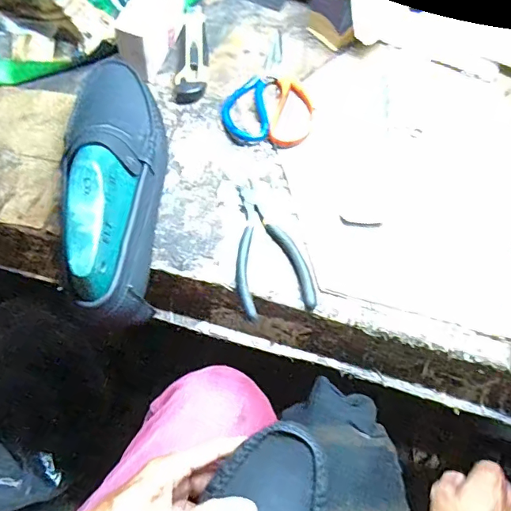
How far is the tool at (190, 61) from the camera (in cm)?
55.2
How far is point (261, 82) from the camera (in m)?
0.527
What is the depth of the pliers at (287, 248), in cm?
44.3
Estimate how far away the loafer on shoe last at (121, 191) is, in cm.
42.6
